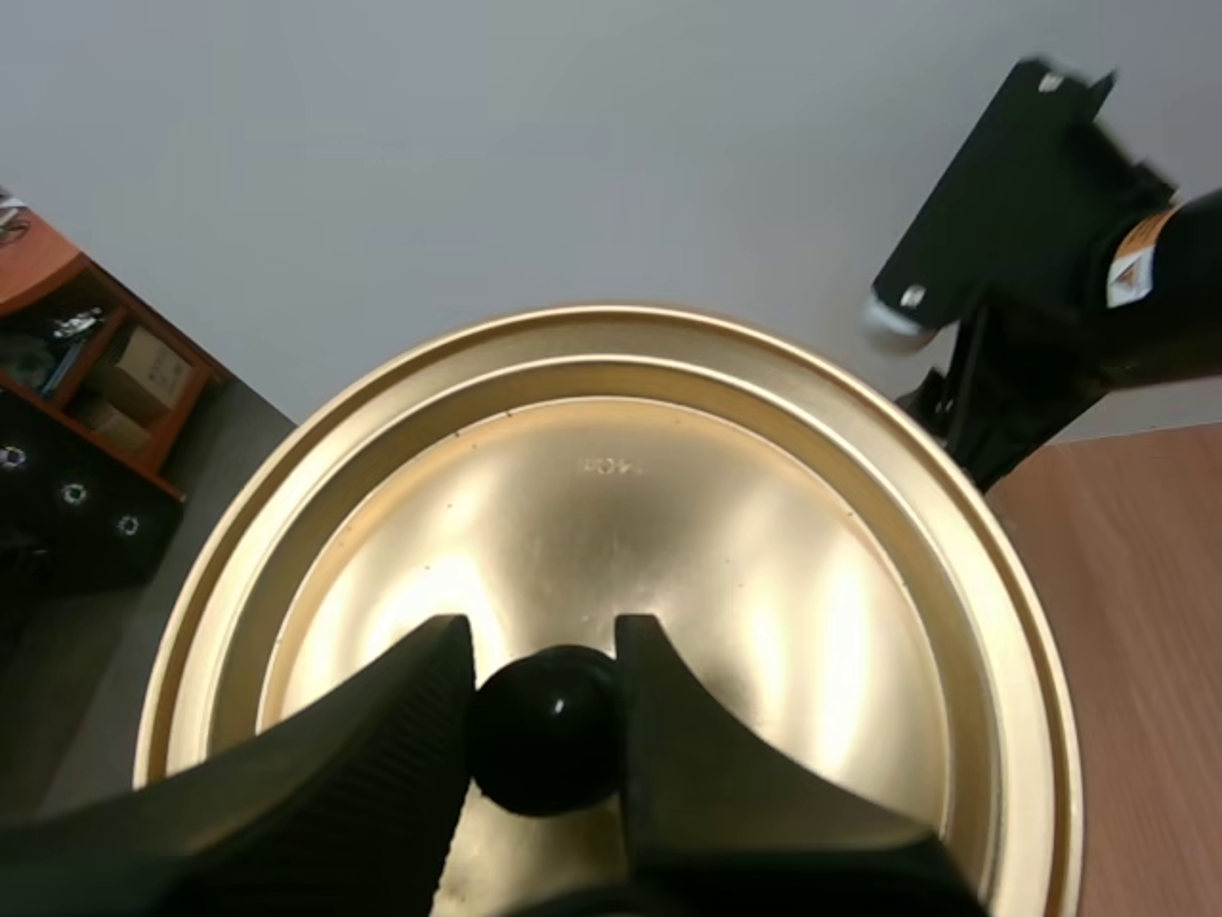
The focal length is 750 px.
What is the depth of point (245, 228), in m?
0.43
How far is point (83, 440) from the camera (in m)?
2.12
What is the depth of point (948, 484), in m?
0.13
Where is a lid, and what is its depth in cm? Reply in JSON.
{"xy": [548, 472], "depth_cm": 15.3}
